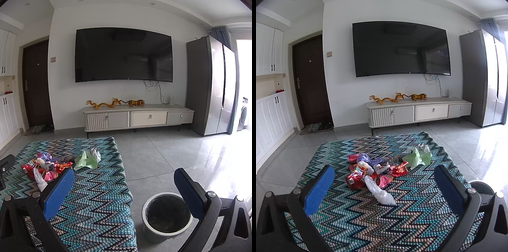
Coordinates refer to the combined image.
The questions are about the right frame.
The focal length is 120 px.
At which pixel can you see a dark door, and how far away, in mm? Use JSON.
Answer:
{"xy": [310, 81], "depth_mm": 2057}

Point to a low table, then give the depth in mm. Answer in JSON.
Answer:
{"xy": [366, 223], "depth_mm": 215}

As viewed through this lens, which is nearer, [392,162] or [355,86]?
[392,162]

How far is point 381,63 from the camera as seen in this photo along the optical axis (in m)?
1.547

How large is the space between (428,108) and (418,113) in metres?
0.182

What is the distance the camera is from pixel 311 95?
2169 millimetres

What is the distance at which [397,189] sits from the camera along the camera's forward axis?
31.3 centimetres

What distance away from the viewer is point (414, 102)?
5.273 feet

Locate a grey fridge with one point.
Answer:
[482, 77]

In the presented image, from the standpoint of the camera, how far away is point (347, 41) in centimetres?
140.2

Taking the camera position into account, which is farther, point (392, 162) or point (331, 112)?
point (331, 112)

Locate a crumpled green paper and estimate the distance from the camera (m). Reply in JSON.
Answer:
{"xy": [418, 158], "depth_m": 0.380}

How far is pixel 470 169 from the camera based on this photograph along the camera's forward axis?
84.6cm

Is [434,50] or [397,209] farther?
[434,50]

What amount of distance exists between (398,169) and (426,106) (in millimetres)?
1474

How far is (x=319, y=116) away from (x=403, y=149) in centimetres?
236.7

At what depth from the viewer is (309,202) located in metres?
0.058

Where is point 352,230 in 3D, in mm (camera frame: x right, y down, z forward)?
(-73, 246, 195)

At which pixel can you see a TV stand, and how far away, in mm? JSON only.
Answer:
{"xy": [419, 112], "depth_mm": 1649}

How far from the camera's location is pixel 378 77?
166.5 cm

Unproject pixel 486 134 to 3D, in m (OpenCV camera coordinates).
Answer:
(1.652, 0.120, 1.347)

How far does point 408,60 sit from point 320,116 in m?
2.037

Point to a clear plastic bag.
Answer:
(380, 191)
